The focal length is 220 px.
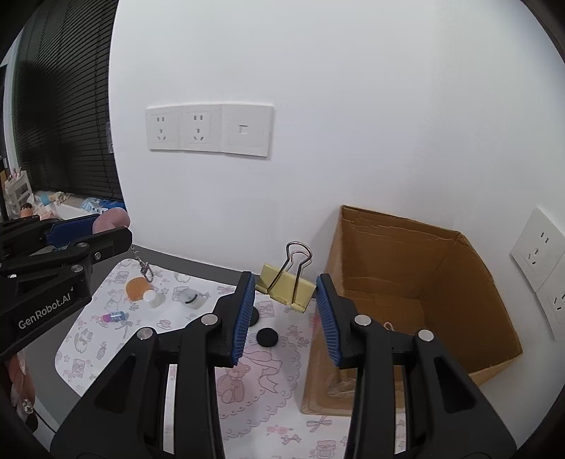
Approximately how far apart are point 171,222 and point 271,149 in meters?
0.299

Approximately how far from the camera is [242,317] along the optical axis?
0.267 feet

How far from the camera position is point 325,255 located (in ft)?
1.472

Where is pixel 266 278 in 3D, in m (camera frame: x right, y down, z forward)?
(-0.010, 0.032, 0.123)

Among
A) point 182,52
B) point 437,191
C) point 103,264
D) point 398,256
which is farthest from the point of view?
point 103,264

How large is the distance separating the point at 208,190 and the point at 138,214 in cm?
23.8

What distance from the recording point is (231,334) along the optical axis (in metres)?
0.069

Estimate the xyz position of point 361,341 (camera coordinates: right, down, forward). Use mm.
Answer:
(28, 43, 67)

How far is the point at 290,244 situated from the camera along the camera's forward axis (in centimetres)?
43.0

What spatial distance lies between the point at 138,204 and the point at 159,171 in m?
0.134

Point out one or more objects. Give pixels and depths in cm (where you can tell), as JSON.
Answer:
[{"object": "white ball", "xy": [152, 297], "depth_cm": 38.2}, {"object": "open cardboard box", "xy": [406, 293], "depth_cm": 44.3}, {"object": "thin string", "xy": [388, 326]}, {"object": "mat", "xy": [106, 353]}, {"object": "yellow binder clip", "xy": [286, 288], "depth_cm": 11.8}, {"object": "orange disc", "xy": [136, 288], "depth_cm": 39.9}]

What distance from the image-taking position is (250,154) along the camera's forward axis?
348mm

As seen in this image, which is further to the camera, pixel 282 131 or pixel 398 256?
pixel 398 256

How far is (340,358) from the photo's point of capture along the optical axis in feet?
0.199

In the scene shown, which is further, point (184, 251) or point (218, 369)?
point (184, 251)

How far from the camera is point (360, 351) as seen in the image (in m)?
0.062

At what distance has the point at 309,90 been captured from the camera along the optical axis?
11.01 inches

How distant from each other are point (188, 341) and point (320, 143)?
0.325 meters
